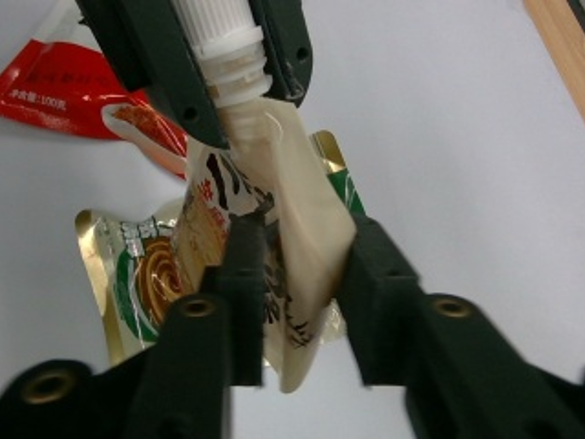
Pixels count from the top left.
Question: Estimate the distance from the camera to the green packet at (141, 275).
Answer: I'd say 225 millimetres.

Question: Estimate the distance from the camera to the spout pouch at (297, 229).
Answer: I'd say 77 millimetres.

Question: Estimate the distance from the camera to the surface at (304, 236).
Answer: I'd say 77 millimetres.

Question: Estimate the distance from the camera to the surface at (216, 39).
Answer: I'd say 80 millimetres.

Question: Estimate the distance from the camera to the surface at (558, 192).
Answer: I'd say 336 millimetres.

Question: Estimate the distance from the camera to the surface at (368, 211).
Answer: I'd say 292 millimetres.

